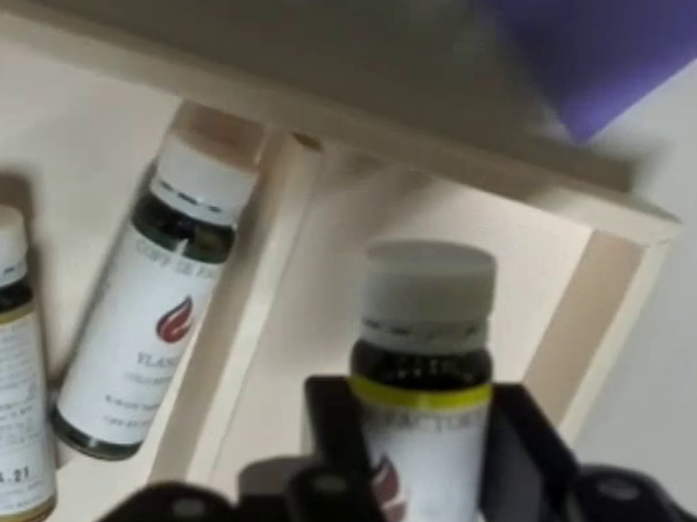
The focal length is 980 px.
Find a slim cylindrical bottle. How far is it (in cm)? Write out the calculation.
Location: (176, 242)
Endpoints: (109, 261), (206, 304)
Apparent size = sqrt((206 - 109)**2 + (304 - 261)**2) = 106 px
Actual size ~ 2.4 cm
Distance from the camera = focal length * actual size / apparent size = 980 * 2.4 / 106 = 22.2 cm
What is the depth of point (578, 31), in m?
0.226
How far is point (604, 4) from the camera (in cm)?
22.4
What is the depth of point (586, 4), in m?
0.224
